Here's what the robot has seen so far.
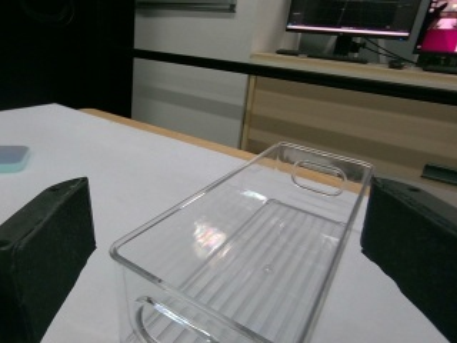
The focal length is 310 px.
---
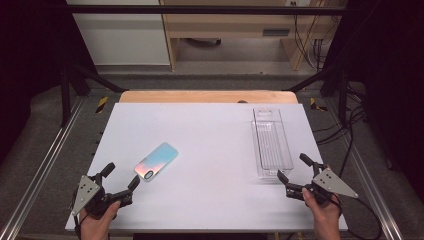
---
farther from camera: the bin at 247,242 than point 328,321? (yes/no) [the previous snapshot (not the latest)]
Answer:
Yes.
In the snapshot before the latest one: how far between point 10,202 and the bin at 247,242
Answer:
Around 24.6 centimeters.
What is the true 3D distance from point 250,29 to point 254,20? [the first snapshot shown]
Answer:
Around 4.0 centimeters.
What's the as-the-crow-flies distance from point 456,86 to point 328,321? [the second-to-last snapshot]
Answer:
Around 126.5 centimeters.
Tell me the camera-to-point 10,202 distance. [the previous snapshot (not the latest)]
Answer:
Around 29.9 centimeters.
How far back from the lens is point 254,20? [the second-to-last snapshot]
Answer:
Around 144.0 centimeters.
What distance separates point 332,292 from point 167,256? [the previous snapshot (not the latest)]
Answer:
Around 13.5 centimeters.
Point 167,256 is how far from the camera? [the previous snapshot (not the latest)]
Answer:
Around 19.8 centimeters.
